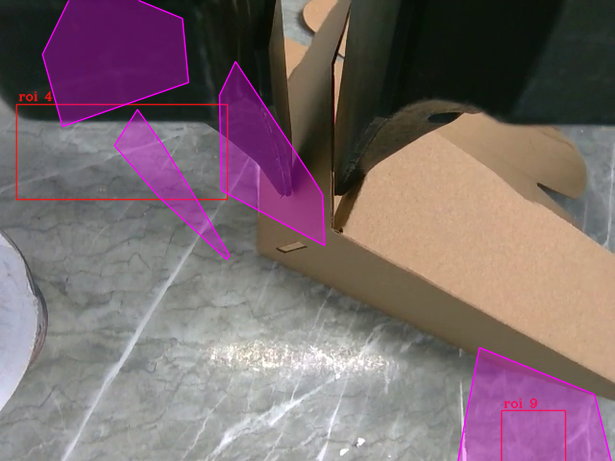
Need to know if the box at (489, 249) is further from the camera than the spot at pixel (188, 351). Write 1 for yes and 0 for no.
0
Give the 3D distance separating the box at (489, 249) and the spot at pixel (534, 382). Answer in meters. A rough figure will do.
Approximately 0.17 m.
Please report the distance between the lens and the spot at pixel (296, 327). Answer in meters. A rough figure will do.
Somewhere near 0.20 m.
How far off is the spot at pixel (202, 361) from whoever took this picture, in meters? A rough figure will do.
The spot at pixel (202, 361) sits about 0.17 m away.
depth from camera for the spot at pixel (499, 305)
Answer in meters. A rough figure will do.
It's 0.14 m away.
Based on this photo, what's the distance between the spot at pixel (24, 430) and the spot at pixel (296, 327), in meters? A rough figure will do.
About 0.12 m.
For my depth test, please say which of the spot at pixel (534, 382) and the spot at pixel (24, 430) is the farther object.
The spot at pixel (534, 382) lies farther out.
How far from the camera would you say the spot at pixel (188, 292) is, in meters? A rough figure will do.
0.18 m or so.
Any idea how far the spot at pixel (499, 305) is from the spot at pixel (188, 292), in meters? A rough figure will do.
~0.13 m
